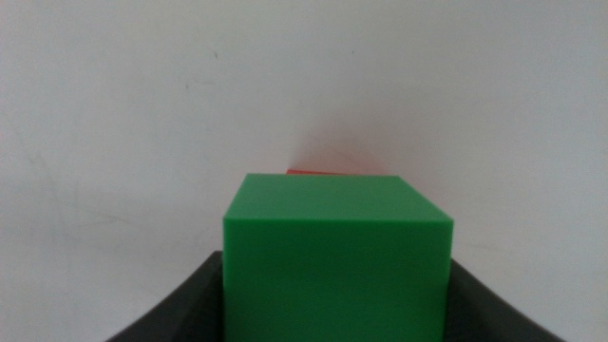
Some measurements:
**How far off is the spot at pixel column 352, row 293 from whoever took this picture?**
Approximately 4.3in.

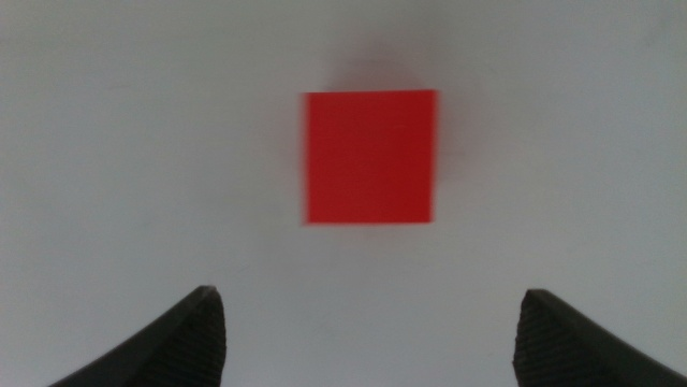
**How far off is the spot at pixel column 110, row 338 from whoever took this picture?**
Approximately 9.8in.

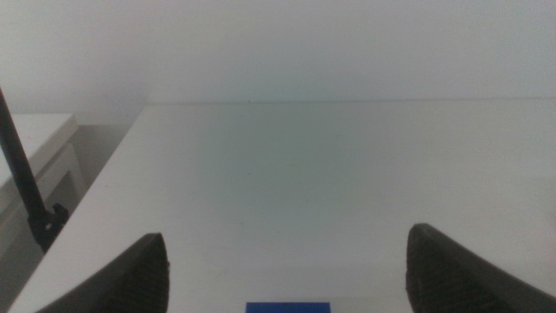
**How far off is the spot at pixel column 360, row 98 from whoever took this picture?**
Approximately 25.0in.

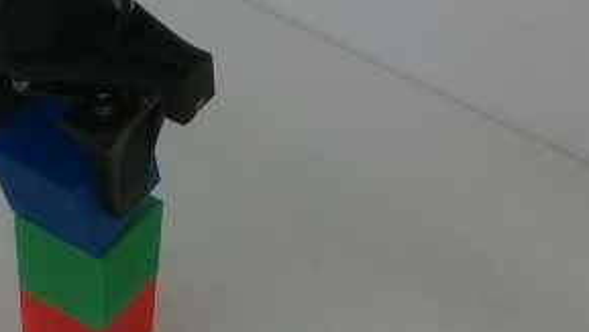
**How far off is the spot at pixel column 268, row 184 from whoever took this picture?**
Approximately 23.8in.

